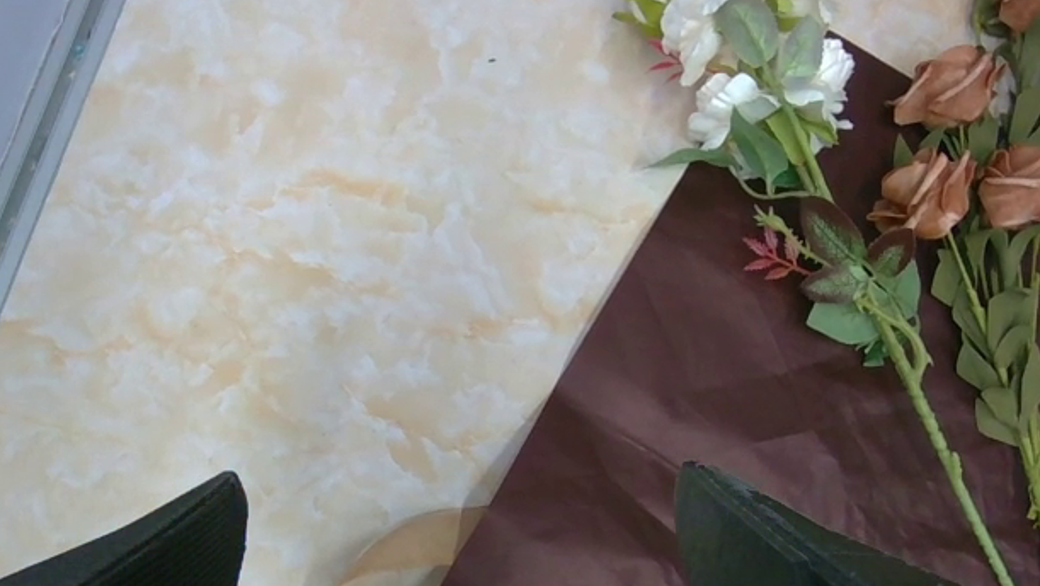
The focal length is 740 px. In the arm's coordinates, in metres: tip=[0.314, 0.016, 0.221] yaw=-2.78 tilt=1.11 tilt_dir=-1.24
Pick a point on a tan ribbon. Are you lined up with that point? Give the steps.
Tan ribbon: at (424, 542)
Spot straight below the gripper: (442, 532)
Gap right in the image ≈ -0.008 m
Gap up in the image ≈ -0.005 m
Image right, in the arm's axes = (cos(yaw), sin(yaw)) = (cos(-2.78), sin(-2.78)) = (-0.935, -0.354)
Image up, in the arm's axes = (-sin(yaw), cos(yaw)) = (0.354, -0.935)
Move = gap right × image right + gap up × image up = -0.008 × (-0.935, -0.354) + (-0.005) × (0.354, -0.935) = (0.006, 0.008) m
Target = tip + move = (0.314, 0.016) + (0.006, 0.008) = (0.320, 0.024) m
Length of the move = √(0.006² + 0.008²) = 0.010 m
Lined up (within 0.02 m)? 0.010 < 0.02, so yes
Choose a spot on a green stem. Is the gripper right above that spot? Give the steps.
Green stem: at (911, 377)
Spot straight below the gripper: (442, 532)
Gap right in the image ≈ 0.223 m
Gap up in the image ≈ 0.073 m
Image right, in the arm's axes = (cos(yaw), sin(yaw)) = (cos(-2.78), sin(-2.78)) = (-0.935, -0.354)
Image up, in the arm's axes = (-sin(yaw), cos(yaw)) = (0.354, -0.935)
Move = gap right × image right + gap up × image up = 0.223 × (-0.935, -0.354) + 0.073 × (0.354, -0.935) = (-0.183, -0.147) m
Target = tip + move = (0.314, 0.016) + (-0.183, -0.147) = (0.131, -0.131) m
Length of the move = √((-0.183)² + (-0.147)²) = 0.235 m
Lined up (within 0.02 m)? 0.235 ≥ 0.02, so no
